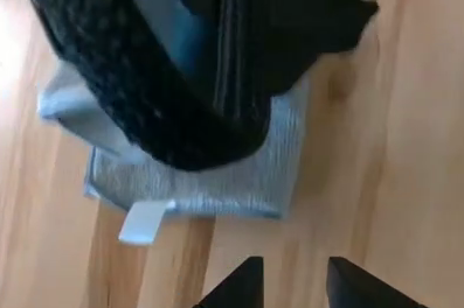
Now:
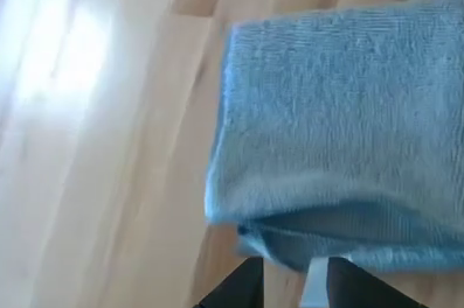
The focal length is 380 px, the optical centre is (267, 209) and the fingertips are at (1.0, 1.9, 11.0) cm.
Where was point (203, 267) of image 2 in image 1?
[97, 260]
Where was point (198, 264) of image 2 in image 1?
[91, 258]
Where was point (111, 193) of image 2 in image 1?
out of view
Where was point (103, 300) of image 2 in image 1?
[2, 302]
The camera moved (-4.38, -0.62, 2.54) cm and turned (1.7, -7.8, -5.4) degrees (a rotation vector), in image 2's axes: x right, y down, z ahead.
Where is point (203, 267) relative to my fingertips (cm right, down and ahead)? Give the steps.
Match in image 1: (97, 260)
Lens distortion: small
With the camera's turn undone = (97, 260) rotated by (-1.7, 7.8, 5.4) degrees = (151, 256)
Shift in x = 151 - 203 = -52 px
Pixels from centre = 151 - 267 = -116 px
Depth = (focal length × move right - pixels from centre × move ahead) / shift = (380 × (-4.38) - (-116) × 2.54) / (-52) = (-1664.4 - (-294.64)) / (-52) = -1369.76 / (-52) = 26.3 cm
Right of the camera = (x - centre x) × depth / focal length = (203 - 267) × 26.3 / 380 = -4.4 cm
Down from the camera = (y - centre y) × depth / focal length = (267 - 209) × 26.3 / 380 = 4.0 cm
Offset = (right, down, depth) - fingertips = (-4.4, 4.0, 26.3) - (1.0, 1.9, 11.0) = (-5.4, 2.1, 15.3) cm
Between the fingers? no
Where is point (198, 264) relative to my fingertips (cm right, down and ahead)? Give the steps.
Match in image 1: (91, 258)
Lens distortion: small
With the camera's turn undone = (91, 258) rotated by (-1.7, 7.8, 5.4) degrees = (146, 253)
Shift in x = 146 - 198 = -52 px
Pixels from centre = 146 - 267 = -121 px
Depth = (focal length × move right - pixels from centre × move ahead) / shift = (380 × (-4.38) - (-121) × 2.54) / (-52) = (-1664.4 - (-307.34)) / (-52) = -1357.06 / (-52) = 26.1 cm
Right of the camera = (x - centre x) × depth / focal length = (198 - 267) × 26.1 / 380 = -4.7 cm
Down from the camera = (y - centre y) × depth / focal length = (264 - 209) × 26.1 / 380 = 3.8 cm
Offset = (right, down, depth) - fingertips = (-4.7, 3.8, 26.1) - (1.0, 1.9, 11.0) = (-5.7, 1.9, 15.1) cm
Between the fingers? no
